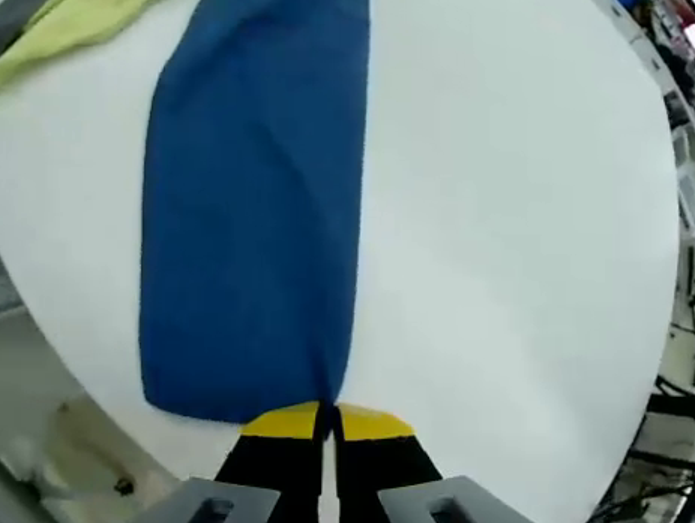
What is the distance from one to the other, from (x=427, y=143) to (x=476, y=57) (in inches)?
4.29

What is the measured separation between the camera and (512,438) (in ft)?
0.491

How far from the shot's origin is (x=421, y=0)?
19.0 centimetres

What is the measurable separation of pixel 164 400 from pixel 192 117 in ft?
0.421

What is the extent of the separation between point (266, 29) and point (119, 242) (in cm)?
13.9

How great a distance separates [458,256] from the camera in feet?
0.508

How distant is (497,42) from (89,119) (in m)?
0.303

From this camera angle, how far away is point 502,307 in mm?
158

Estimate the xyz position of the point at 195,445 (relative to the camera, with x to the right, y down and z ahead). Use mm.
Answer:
(-64, 79, 109)

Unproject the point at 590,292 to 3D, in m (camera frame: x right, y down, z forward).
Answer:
(0.180, 0.022, 0.185)

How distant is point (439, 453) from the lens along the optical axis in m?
0.137

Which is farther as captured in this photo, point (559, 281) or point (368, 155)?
point (559, 281)

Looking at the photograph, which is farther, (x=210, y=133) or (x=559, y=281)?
(x=559, y=281)

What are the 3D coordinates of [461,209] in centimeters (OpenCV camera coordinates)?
(6.0, -2.7, 16.0)

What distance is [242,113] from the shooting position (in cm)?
13.4

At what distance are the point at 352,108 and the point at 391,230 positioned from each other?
6.8 cm

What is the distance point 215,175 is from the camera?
0.127m

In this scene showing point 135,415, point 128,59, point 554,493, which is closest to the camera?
point 135,415

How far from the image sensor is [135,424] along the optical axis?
0.337 feet

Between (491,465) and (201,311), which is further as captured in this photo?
(491,465)

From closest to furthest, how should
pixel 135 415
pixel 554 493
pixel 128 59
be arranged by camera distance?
1. pixel 135 415
2. pixel 128 59
3. pixel 554 493

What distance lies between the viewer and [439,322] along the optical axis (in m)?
0.146

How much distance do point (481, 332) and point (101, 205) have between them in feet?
0.642
